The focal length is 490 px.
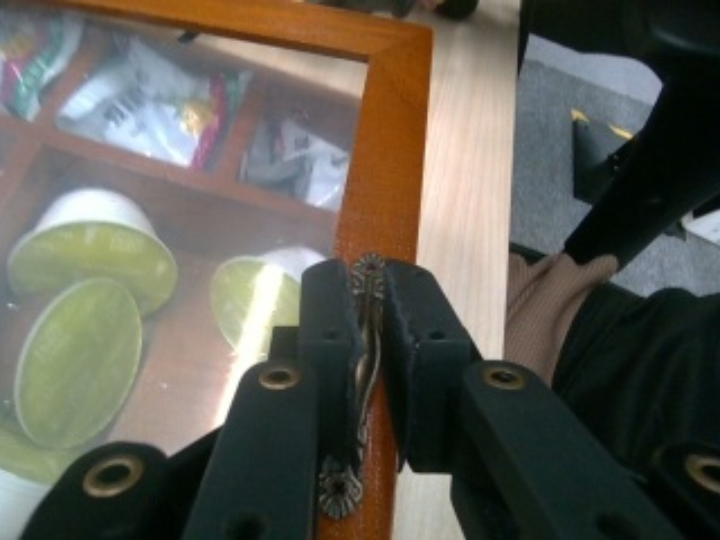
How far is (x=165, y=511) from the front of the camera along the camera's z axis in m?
0.057

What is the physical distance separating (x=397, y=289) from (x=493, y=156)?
228mm

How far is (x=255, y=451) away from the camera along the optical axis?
58mm

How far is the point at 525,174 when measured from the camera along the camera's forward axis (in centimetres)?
131.4

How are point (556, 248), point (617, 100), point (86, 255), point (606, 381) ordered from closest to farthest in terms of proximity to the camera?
point (86, 255) < point (606, 381) < point (556, 248) < point (617, 100)

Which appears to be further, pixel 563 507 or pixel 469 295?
pixel 469 295

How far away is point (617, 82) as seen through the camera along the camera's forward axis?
167.4 cm

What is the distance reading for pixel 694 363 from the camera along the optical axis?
0.937 feet

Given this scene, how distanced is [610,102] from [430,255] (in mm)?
1643

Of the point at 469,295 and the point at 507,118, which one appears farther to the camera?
the point at 507,118

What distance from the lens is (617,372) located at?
0.288 meters

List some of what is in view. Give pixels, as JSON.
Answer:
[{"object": "small metal handle", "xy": [358, 372]}]

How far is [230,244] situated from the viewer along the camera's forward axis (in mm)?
164

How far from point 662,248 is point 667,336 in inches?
47.51

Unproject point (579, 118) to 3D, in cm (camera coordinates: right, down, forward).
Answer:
(64.4, -45.0, 149.9)

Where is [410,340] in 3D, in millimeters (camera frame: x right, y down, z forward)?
(8, 12, 80)

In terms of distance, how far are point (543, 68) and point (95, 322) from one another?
1.710m

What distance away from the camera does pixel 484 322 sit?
0.242m
